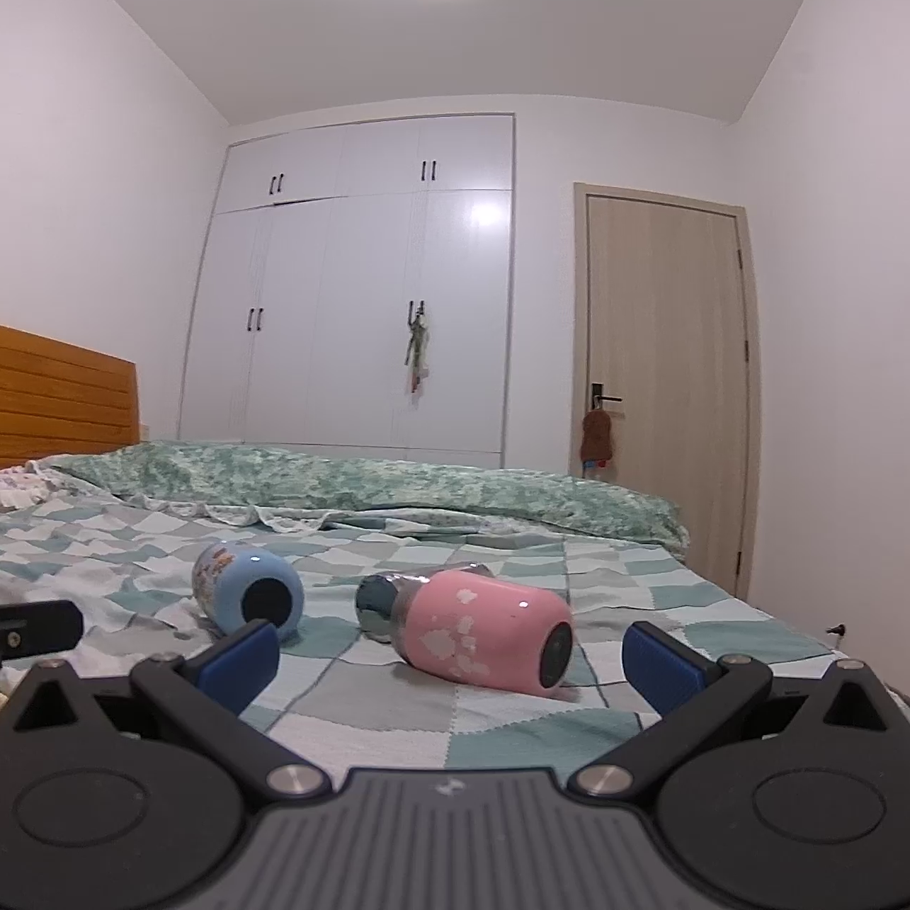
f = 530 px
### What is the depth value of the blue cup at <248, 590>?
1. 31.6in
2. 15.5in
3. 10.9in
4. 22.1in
2

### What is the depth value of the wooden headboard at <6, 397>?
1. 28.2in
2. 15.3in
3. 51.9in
3

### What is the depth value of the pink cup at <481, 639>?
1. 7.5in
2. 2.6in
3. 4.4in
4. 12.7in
4

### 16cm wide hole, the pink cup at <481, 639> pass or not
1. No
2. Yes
2

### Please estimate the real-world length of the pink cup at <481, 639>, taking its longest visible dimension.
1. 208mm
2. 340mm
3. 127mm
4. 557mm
3

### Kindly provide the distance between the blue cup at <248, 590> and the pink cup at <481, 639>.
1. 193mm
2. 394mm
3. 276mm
1

